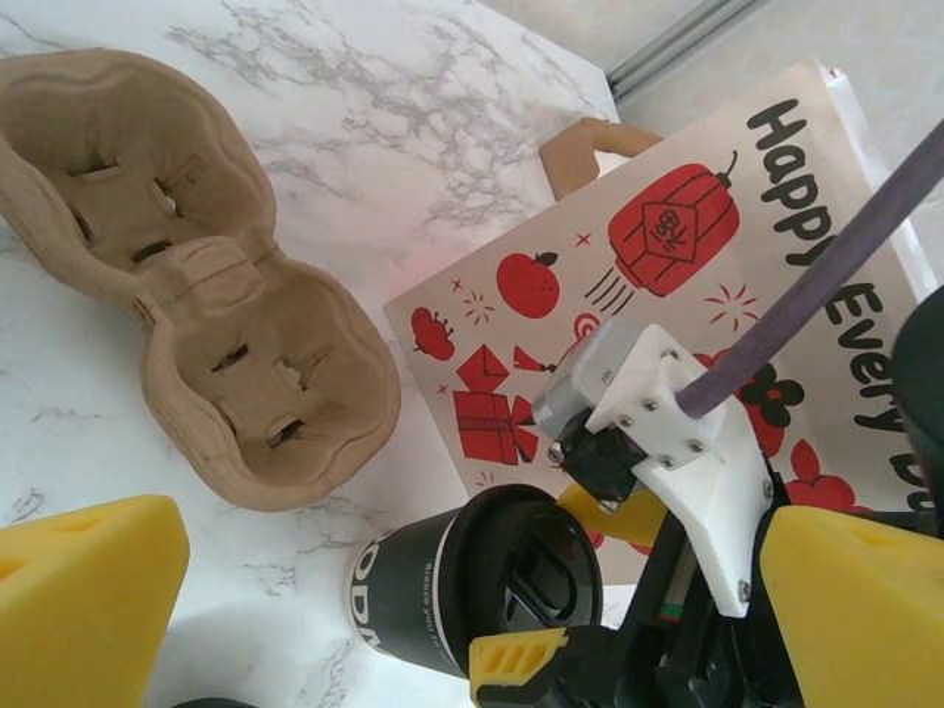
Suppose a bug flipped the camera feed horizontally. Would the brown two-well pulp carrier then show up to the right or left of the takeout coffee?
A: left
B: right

B

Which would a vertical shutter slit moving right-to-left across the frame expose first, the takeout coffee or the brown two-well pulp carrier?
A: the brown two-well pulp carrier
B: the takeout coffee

B

